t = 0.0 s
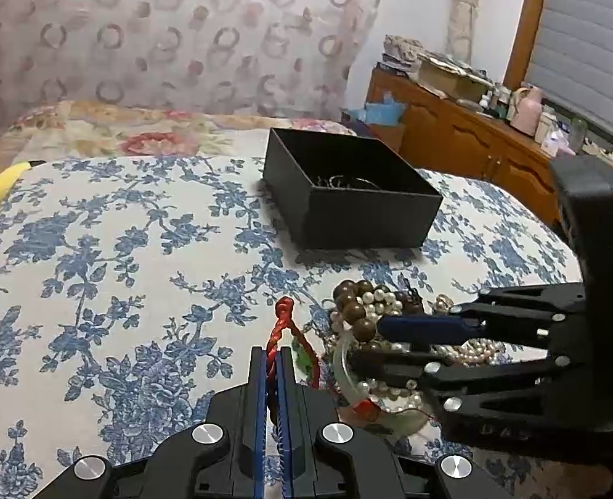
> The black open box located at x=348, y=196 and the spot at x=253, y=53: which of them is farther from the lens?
The spot at x=253, y=53, it's more distant.
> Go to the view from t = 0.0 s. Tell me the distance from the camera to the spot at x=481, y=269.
About 35.0 cm from the camera.
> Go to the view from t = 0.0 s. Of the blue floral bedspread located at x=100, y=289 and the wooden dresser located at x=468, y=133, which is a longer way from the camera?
The wooden dresser, I'd say.
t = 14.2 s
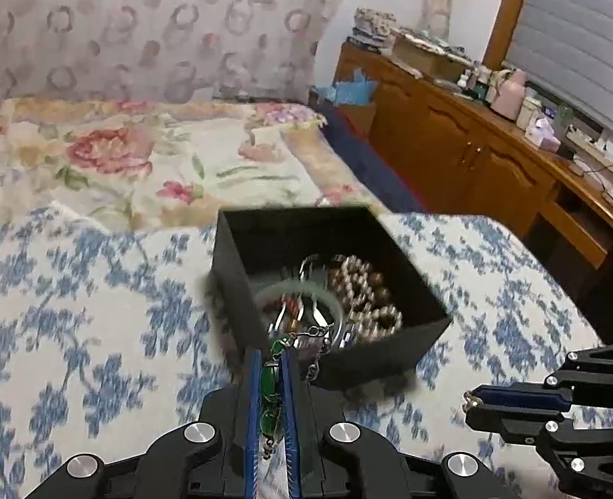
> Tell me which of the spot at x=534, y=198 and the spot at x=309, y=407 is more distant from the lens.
It's the spot at x=534, y=198.
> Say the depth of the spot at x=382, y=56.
186.7 cm from the camera.
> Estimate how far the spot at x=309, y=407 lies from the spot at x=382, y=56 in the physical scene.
Estimated: 213.1 cm.
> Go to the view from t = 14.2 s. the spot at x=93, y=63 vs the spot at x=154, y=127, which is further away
Looks like the spot at x=93, y=63.
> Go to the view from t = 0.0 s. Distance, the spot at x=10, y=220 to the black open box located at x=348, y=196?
I get 28.6 cm.
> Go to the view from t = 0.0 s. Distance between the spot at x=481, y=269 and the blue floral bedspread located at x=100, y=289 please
approx 33.6 cm
